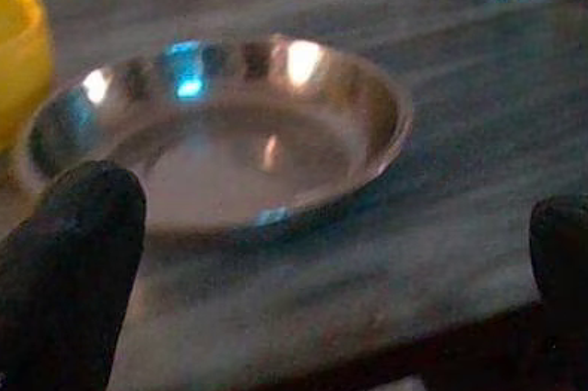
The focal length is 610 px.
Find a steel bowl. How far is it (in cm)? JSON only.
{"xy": [244, 139], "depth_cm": 28.1}
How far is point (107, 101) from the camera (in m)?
0.278
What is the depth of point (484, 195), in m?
0.240
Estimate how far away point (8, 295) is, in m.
0.064
